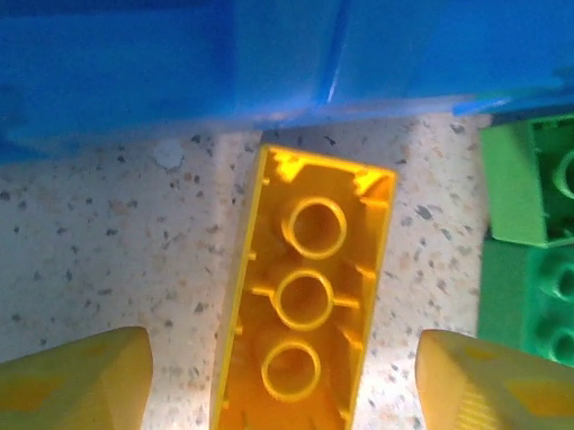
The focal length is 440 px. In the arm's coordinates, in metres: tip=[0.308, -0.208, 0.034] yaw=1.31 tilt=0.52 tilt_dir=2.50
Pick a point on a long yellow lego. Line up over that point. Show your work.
Long yellow lego: pixel (315, 223)
Spot straight below the gripper: (281, 349)
Gap right in the picture: about 0.009 m
Gap up in the picture: about 0.027 m
Picture right, in the arm's axes = (cos(yaw), sin(yaw)) = (cos(1.31), sin(1.31)) = (0.258, 0.966)
Picture up, in the arm's axes = (-sin(yaw), cos(yaw)) = (-0.966, 0.258)
Move = gap right * picture right + gap up * picture up = 0.009 * (0.258, 0.966) + 0.027 * (-0.966, 0.258) = (-0.024, 0.016) m
Goal = tip + move = (0.308, -0.208) + (-0.024, 0.016) = (0.284, -0.192) m
Distance to move = sqrt((-0.024)^2 + 0.016^2) = 0.029 m
Lined up to begin with (within 0.02 m)? 0.029 >= 0.02, so no
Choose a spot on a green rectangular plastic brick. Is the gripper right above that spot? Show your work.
Green rectangular plastic brick: pixel (561, 172)
Spot straight below the gripper: (281, 349)
Gap right in the picture: about 0.070 m
Gap up in the picture: about 0.039 m
Picture right, in the arm's axes = (cos(yaw), sin(yaw)) = (cos(1.31), sin(1.31)) = (0.258, 0.966)
Picture up, in the arm's axes = (-sin(yaw), cos(yaw)) = (-0.966, 0.258)
Move = gap right * picture right + gap up * picture up = 0.070 * (0.258, 0.966) + 0.039 * (-0.966, 0.258) = (-0.020, 0.078) m
Goal = tip + move = (0.308, -0.208) + (-0.020, 0.078) = (0.288, -0.130) m
Distance to move = sqrt((-0.020)^2 + 0.078^2) = 0.081 m
Lined up (within 0.02 m)? 0.081 >= 0.02, so no
